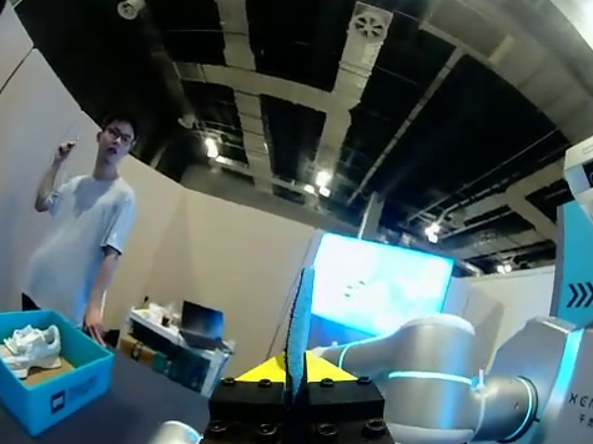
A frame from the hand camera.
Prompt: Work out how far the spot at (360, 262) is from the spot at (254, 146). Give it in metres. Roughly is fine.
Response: 4.9 meters

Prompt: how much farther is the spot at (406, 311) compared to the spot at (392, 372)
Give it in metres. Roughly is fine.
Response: 1.2 meters

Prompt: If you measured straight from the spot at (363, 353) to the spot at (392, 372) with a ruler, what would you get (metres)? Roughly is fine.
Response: 0.1 meters

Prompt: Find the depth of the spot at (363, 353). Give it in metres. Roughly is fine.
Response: 0.4 meters

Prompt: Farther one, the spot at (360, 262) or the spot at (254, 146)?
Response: The spot at (254, 146)

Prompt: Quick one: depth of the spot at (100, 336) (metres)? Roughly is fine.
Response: 0.8 meters

